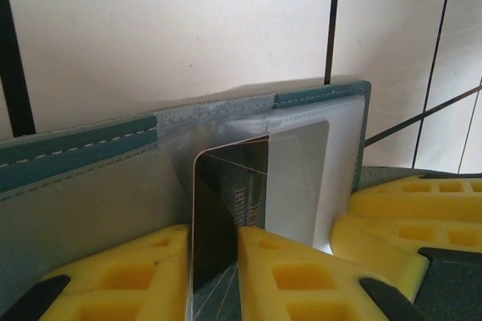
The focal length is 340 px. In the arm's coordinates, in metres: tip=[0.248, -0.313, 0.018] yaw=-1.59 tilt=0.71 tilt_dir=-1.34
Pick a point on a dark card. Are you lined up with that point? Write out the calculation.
Dark card: at (228, 195)
Spot straight below the gripper: (214, 241)
Gap right in the image ~ 0.002 m
Gap up in the image ~ 0.015 m
Image right, in the arm's axes = (cos(yaw), sin(yaw)) = (cos(-1.59), sin(-1.59)) = (-0.019, -1.000)
Image up, in the arm's axes = (-sin(yaw), cos(yaw)) = (1.000, -0.019)
Move = gap right * image right + gap up * image up = 0.002 * (-0.019, -1.000) + 0.015 * (1.000, -0.019) = (0.015, -0.002) m
New position = tip + move = (0.248, -0.313) + (0.015, -0.002) = (0.263, -0.315) m
Distance to move = sqrt(0.015**2 + (-0.002)**2) = 0.015 m
Lined up (within 0.02 m)? 0.015 < 0.02, so yes
